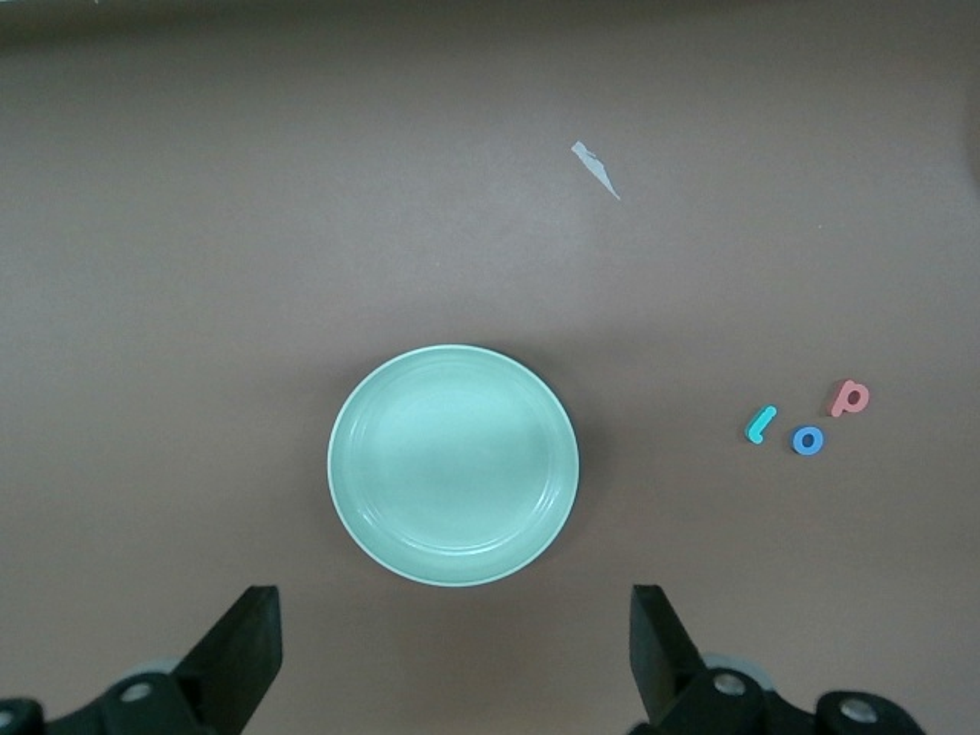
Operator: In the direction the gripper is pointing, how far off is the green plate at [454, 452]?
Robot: About 0.321 meters.
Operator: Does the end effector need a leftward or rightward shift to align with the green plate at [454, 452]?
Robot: Left.
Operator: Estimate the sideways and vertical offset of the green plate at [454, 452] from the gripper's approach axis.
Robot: 0.023 meters to the left and 0.030 meters down.
